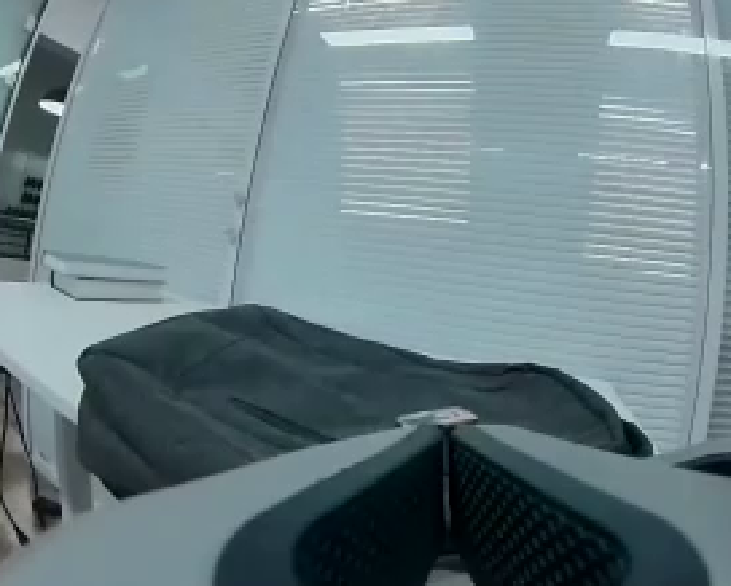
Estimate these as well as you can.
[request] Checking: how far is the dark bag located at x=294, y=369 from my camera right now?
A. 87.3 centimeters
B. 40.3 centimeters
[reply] B
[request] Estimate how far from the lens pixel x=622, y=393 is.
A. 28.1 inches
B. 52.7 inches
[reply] A
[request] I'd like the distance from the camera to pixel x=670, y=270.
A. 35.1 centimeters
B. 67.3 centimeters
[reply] B
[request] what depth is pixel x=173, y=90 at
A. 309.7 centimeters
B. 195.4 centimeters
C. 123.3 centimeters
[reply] C
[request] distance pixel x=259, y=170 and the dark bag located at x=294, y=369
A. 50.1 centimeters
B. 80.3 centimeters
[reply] B
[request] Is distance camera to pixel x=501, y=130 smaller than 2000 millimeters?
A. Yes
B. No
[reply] A
